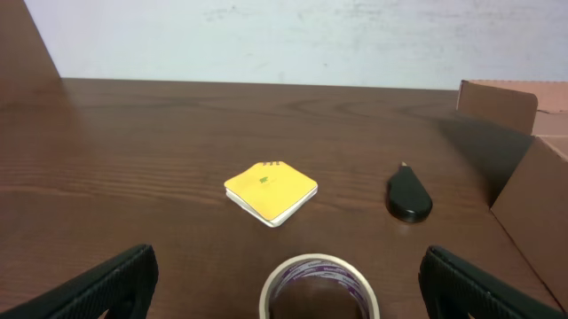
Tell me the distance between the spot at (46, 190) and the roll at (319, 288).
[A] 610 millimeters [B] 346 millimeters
B
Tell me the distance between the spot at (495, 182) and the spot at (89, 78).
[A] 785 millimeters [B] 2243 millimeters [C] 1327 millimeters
A
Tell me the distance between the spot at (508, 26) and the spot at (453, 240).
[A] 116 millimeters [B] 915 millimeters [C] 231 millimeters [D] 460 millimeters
D
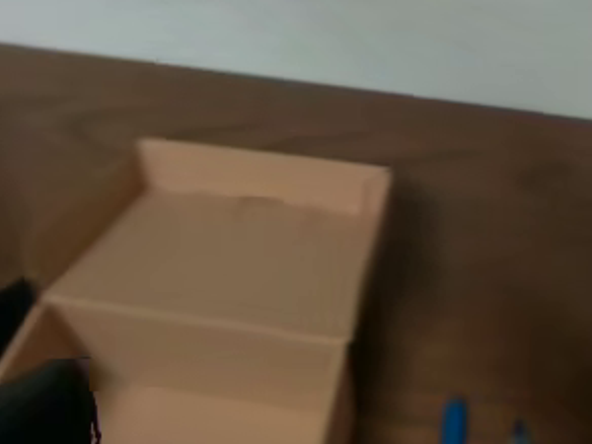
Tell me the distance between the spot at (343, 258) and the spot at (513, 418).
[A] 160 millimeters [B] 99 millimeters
A
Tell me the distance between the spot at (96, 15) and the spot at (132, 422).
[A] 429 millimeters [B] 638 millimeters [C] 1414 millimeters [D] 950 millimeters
A
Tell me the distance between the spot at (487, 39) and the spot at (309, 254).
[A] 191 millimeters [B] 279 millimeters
B
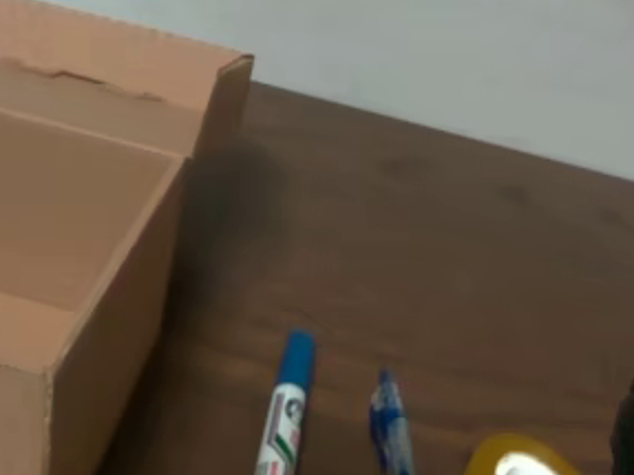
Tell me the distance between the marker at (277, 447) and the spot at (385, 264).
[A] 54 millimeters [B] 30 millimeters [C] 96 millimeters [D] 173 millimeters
D
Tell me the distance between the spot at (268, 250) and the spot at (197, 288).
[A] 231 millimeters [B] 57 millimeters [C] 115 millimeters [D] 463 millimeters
B
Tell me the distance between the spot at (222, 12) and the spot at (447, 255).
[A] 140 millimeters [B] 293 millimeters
B
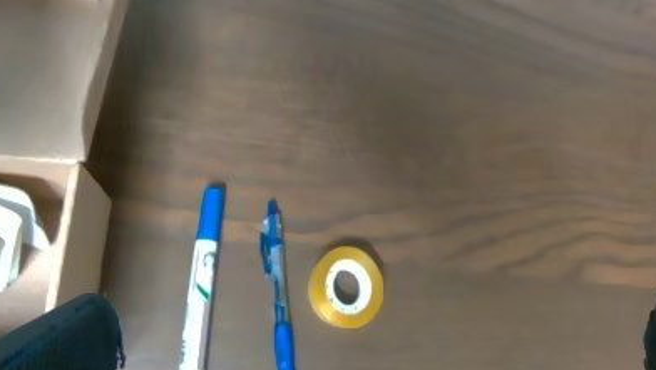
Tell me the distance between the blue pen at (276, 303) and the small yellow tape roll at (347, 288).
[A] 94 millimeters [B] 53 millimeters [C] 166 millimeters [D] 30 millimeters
B
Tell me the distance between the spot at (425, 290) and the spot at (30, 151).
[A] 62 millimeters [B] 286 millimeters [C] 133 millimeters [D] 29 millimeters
B
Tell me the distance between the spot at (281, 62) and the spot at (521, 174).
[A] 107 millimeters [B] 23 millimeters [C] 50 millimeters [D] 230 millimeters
D
